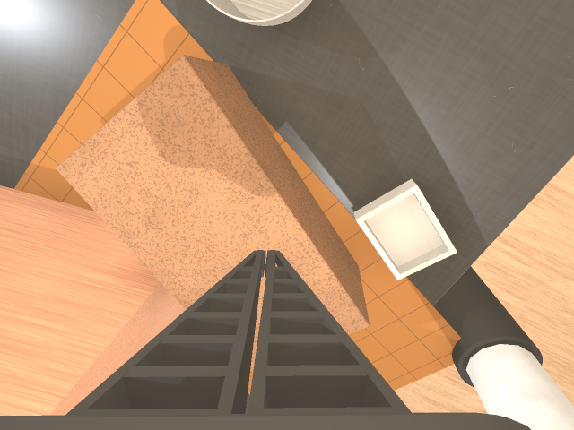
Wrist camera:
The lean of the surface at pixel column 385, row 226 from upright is 90 deg.
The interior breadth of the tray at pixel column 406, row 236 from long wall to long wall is 0.053 m.
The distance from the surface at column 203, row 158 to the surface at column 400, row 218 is 0.202 m.
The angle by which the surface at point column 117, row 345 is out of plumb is 0 deg.
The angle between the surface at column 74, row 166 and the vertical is 90 deg.
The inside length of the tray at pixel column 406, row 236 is 0.073 m.
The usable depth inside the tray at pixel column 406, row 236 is 0.014 m.
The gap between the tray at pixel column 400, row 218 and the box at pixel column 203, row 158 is 0.027 m.
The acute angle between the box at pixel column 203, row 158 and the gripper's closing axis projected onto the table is 56 deg.
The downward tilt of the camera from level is 66 deg.
